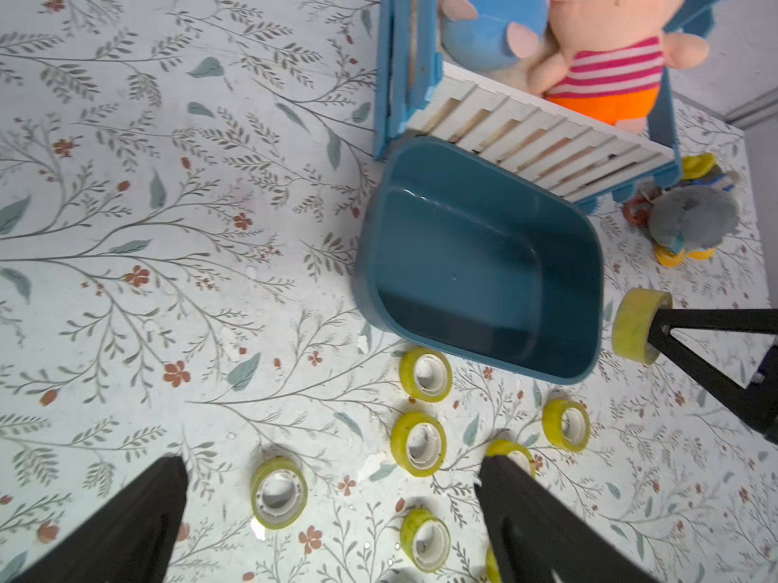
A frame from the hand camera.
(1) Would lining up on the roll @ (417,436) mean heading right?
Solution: yep
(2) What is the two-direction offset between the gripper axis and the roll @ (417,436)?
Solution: right by 7.1 cm and down by 16.4 cm
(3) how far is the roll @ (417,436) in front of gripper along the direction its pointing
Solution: 15.1 cm
